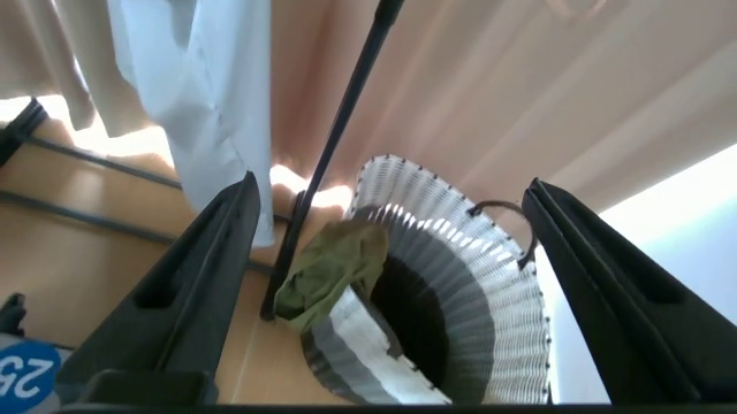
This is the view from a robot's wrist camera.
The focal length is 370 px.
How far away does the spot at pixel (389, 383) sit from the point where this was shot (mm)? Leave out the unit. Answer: 648
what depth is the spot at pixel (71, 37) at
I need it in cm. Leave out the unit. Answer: 77.8
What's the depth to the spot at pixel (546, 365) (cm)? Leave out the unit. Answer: 64.4
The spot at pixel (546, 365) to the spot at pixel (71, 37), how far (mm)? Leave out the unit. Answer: 1135
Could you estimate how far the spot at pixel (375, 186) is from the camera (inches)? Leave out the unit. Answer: 32.9
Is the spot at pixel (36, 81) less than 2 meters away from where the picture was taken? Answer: yep
